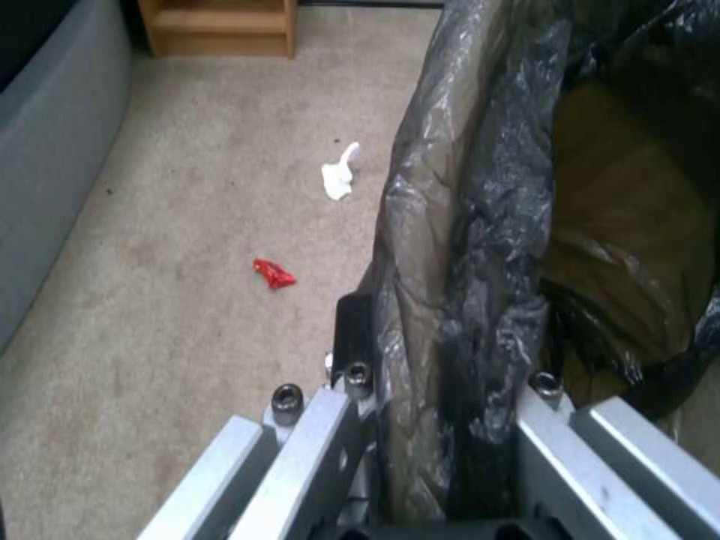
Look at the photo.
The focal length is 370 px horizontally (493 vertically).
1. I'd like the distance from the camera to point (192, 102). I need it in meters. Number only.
0.962
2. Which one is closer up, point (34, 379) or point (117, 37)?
point (34, 379)
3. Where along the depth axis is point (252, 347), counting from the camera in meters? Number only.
0.617
